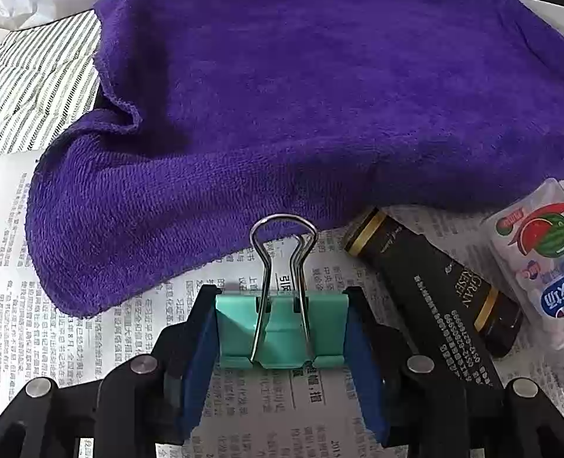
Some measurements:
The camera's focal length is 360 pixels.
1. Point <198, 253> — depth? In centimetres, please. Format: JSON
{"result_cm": 13.0}
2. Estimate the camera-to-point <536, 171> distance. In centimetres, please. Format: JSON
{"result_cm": 14.4}
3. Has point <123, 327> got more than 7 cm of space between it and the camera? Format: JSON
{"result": true}
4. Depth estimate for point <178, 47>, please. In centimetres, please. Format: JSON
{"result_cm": 20.2}
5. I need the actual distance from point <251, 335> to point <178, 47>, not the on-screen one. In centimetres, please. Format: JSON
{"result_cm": 18.4}
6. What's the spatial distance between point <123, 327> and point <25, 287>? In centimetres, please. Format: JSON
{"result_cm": 5.0}
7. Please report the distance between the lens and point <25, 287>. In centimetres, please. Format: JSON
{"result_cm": 12.1}
